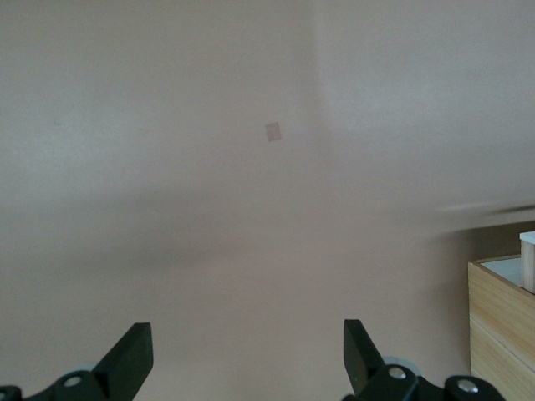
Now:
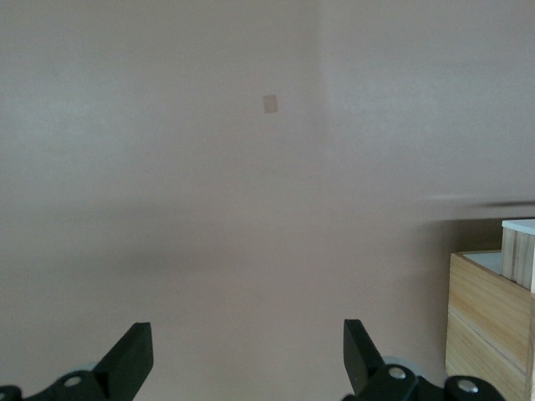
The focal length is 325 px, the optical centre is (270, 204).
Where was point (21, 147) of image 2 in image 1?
[33, 197]
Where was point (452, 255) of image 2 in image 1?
[470, 264]
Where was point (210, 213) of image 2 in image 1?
[223, 244]
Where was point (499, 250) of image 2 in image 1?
[518, 257]
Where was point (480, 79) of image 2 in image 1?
[485, 86]
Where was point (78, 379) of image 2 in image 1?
on the gripper
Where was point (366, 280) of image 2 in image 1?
[384, 295]
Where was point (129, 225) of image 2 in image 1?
[145, 263]
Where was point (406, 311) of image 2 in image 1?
[427, 322]
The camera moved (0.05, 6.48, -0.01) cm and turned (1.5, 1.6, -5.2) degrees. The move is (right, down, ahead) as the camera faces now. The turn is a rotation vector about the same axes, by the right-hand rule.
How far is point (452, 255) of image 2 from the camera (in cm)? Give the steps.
In image 1: (470, 264)
Lens distortion: small
Without the rotation = (470, 264) rotated by (-1.5, -1.6, 5.2) degrees = (452, 289)
Shift in y = 289 - 255 = 34 px
Pixels from centre = 289 - 204 = 85 px
Depth = (focal length * move down - pixels from centre * move ahead) / shift = (325 * 6.48 - 85 * (-0.01)) / 34 = (2106 - (-0.85)) / 34 = 2106.85 / 34 = 62.0 cm
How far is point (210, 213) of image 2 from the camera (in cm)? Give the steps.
In image 1: (223, 244)
Lens distortion: small
Without the rotation = (223, 244) rotated by (-1.5, -1.6, 5.2) degrees = (210, 248)
Shift in y = 248 - 213 = 35 px
Pixels from centre = 248 - 204 = 44 px
Depth = (focal length * move down - pixels from centre * move ahead) / shift = (325 * 6.48 - 44 * (-0.01)) / 35 = (2106 - (-0.44)) / 35 = 2106.44 / 35 = 60.2 cm
